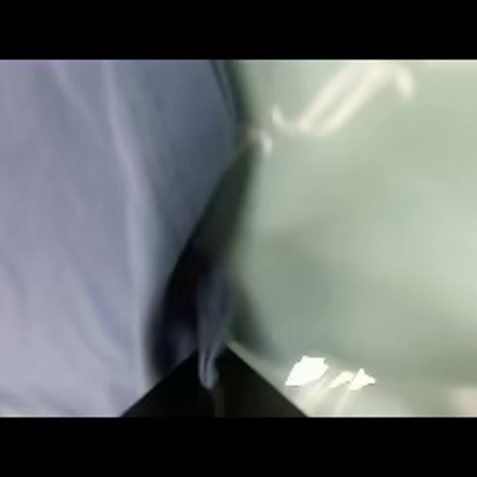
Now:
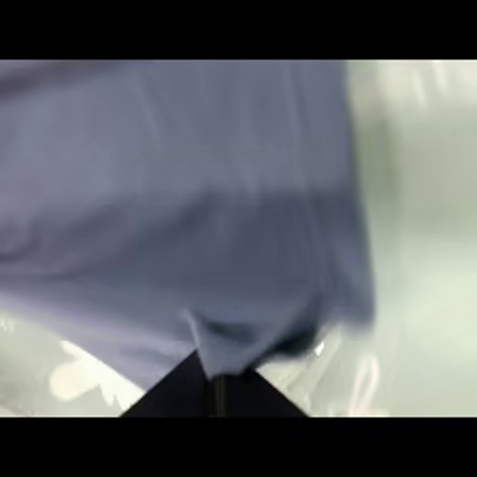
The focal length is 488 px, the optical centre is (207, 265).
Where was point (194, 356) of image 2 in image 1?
on the gripper
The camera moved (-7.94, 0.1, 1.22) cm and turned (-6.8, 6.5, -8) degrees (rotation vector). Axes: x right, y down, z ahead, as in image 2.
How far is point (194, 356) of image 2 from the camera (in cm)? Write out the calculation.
Same point in image 1: it moves with the camera, so can't triangulate
Depth by eye: about 18.0 cm
